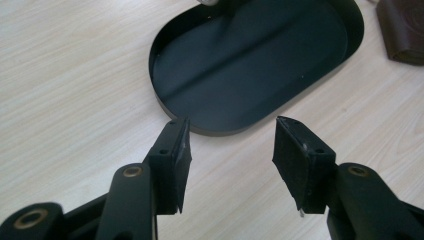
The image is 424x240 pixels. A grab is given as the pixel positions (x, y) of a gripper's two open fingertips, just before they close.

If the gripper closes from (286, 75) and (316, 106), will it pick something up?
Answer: Yes

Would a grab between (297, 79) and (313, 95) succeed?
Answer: Yes

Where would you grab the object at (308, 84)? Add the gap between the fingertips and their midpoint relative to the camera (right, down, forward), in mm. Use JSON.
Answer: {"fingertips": [[295, 81], [309, 98]], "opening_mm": 27, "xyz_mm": [114, -39, 274]}

